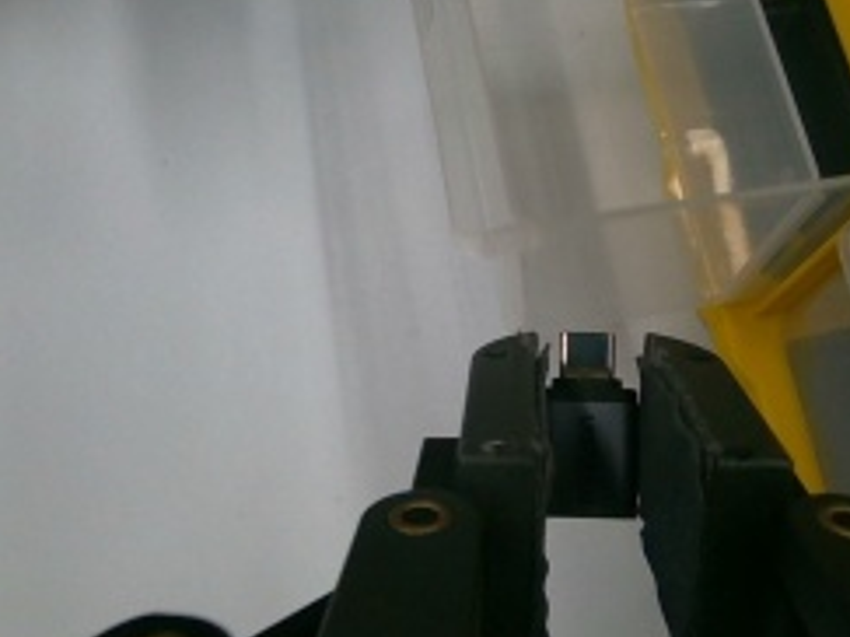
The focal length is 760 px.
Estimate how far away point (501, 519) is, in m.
0.072
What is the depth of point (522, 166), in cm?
27.6
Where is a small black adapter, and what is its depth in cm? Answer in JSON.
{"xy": [585, 428], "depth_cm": 8.8}
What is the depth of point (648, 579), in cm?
23.6
